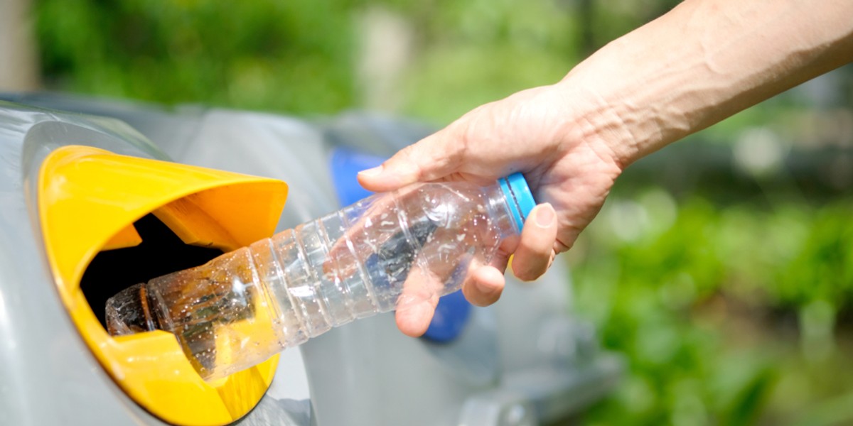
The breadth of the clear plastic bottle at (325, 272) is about 0.06 meters.
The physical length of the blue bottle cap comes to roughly 0.03 meters.
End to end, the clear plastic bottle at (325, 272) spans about 0.23 meters.
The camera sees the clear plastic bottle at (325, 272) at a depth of 0.62 meters.
